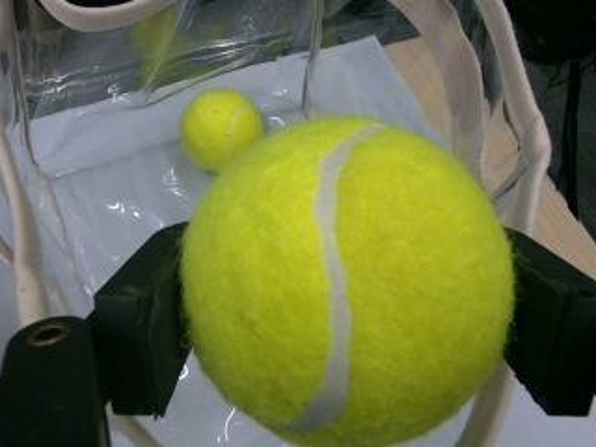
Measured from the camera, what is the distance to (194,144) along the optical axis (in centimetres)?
31.2

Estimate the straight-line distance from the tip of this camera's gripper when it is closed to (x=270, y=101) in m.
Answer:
0.302

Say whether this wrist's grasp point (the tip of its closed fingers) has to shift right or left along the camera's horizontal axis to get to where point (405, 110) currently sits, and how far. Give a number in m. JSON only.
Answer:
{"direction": "right", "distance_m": 0.097}

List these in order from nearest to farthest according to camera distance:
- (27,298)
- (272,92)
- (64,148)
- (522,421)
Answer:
(27,298)
(522,421)
(64,148)
(272,92)

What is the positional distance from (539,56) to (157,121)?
152.0 centimetres

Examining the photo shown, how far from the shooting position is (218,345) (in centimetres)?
6.8

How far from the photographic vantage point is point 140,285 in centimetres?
6.9

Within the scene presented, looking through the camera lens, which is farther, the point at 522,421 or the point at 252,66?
the point at 252,66

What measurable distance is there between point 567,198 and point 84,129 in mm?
1283

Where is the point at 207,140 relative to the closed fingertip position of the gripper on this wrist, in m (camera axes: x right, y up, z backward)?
(-0.078, 0.069, -0.194)

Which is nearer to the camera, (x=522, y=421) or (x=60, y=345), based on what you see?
(x=60, y=345)

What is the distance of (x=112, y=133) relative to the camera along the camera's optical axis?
1.135ft

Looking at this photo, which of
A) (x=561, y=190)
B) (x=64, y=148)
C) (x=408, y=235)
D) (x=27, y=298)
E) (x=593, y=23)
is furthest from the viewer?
(x=593, y=23)

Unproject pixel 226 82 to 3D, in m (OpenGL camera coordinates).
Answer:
(-0.068, 0.134, -0.386)

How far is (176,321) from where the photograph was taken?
7.8 cm

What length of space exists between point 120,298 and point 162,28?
215 millimetres

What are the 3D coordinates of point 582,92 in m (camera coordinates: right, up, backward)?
(0.978, 0.452, -1.374)

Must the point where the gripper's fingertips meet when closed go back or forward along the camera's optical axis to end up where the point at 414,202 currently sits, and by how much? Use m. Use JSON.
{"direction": "back", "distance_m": 0.049}

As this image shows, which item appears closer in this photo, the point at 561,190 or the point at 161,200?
the point at 161,200

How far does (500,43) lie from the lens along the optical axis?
157 mm

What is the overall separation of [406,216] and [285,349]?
0.088 ft

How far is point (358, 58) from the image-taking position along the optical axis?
423mm

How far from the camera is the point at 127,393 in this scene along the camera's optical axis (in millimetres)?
70

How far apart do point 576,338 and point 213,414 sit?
0.261 meters

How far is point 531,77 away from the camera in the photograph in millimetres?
1382

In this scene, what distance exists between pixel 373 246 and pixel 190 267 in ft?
0.112

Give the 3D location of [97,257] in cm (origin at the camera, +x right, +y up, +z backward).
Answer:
(-15.5, -2.7, -31.4)
